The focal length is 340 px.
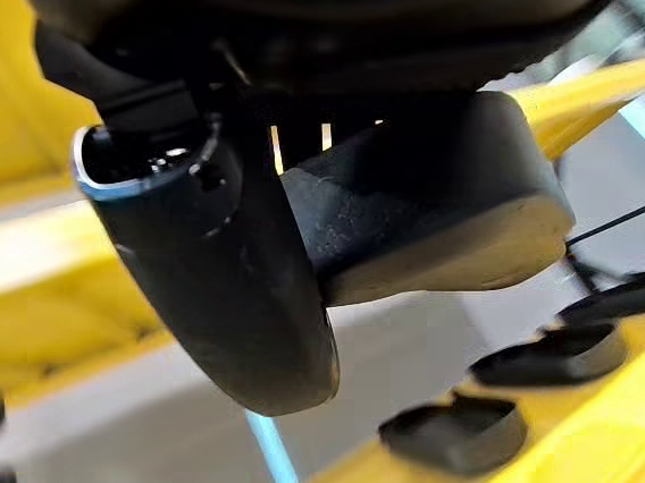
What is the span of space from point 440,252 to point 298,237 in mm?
31

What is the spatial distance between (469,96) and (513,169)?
2.0cm

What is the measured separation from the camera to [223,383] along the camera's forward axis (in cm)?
7.8

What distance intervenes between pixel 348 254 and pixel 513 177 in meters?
0.04

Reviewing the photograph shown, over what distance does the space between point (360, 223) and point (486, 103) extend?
0.04 metres

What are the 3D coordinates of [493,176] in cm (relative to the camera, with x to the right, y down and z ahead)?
(3.6, -1.4, 7.4)

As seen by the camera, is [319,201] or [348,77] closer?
[348,77]

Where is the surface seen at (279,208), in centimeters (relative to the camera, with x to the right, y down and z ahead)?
(-0.8, -0.6, 6.2)

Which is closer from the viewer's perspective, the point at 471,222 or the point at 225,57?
the point at 225,57

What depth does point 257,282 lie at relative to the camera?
60 millimetres

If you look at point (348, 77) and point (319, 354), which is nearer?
point (348, 77)

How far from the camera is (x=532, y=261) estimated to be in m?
0.09

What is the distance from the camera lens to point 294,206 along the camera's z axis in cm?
8.7

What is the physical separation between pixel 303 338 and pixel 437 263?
0.03 meters

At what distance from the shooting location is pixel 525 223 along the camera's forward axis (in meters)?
0.08

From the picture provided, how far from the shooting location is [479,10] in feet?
0.14

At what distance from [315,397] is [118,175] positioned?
6.5cm

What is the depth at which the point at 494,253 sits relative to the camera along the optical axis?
81 millimetres

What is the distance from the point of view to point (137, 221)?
52mm

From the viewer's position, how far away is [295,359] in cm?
7.4

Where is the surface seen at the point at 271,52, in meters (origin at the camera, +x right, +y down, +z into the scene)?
(-0.007, -0.026, 0.047)
